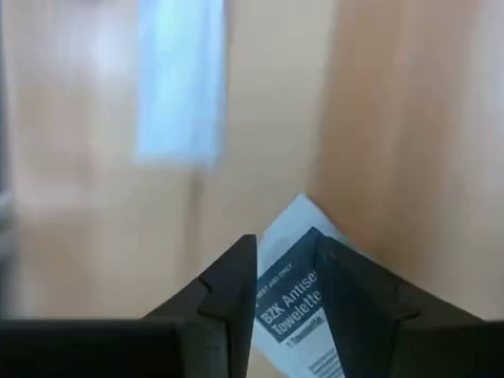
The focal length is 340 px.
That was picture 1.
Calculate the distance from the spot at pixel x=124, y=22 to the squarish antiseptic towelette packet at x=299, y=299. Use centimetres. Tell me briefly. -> Close to 10.1 centimeters.
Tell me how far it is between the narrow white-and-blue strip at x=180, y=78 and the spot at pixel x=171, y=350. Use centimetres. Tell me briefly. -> 8.5 centimeters or so.
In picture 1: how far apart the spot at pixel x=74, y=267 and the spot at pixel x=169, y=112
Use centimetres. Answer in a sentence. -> They're about 7.5 centimeters apart.
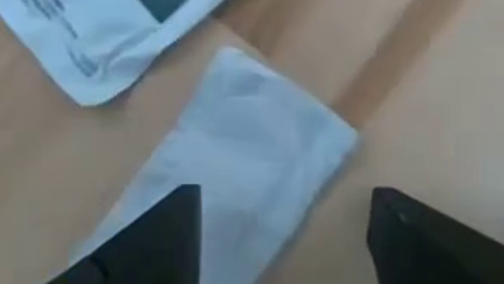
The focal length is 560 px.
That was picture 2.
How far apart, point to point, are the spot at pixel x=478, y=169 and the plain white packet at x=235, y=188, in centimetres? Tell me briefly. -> 4.4 centimeters or so.
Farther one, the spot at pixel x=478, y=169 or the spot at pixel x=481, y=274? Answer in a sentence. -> It would be the spot at pixel x=478, y=169.
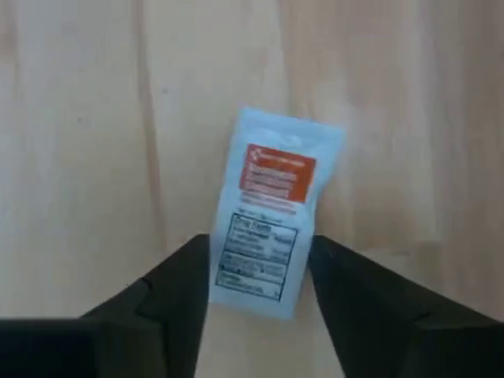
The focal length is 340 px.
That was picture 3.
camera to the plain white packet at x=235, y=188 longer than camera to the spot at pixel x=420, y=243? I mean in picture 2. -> yep
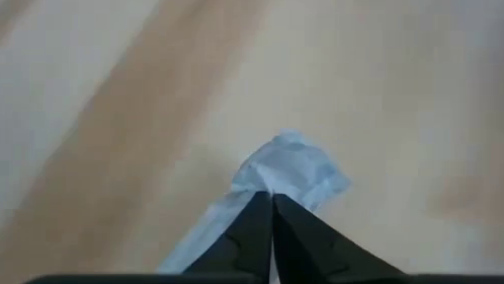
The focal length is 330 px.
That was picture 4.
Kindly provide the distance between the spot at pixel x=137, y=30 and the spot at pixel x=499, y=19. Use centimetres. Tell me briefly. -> About 21.2 centimeters.
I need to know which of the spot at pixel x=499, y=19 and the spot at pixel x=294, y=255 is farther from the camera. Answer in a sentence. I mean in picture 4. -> It would be the spot at pixel x=499, y=19.
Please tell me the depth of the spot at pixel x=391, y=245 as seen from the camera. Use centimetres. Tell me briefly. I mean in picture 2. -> 9.6 centimeters, roughly.
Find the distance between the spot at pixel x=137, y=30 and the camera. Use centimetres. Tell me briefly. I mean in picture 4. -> 13.0 centimeters or so.
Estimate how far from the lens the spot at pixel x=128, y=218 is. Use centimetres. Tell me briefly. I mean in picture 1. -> About 11.9 centimeters from the camera.
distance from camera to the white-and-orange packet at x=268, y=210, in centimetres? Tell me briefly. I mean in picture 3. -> Roughly 10.5 centimeters from the viewpoint.
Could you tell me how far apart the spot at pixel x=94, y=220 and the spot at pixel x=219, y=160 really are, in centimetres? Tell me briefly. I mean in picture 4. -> Looks like 5.2 centimeters.
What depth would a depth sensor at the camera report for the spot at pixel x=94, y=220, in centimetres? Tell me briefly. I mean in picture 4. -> Somewhere near 11.8 centimeters.
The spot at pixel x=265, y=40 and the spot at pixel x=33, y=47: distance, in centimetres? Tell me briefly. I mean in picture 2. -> Approximately 5.0 centimeters.
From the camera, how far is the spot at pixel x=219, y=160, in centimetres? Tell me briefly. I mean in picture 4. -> 13.6 centimeters.
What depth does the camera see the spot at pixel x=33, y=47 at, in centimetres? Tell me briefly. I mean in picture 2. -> 11.6 centimeters.
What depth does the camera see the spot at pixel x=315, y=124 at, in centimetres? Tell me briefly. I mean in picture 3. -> Close to 10.6 centimeters.
